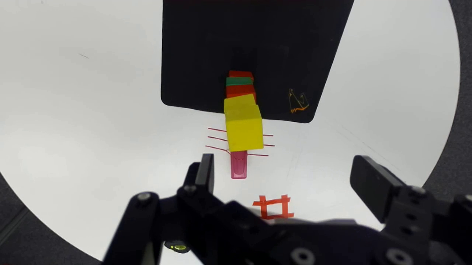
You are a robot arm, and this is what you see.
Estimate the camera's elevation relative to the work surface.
58.0 centimeters

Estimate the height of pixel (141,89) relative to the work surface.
0.0 centimeters

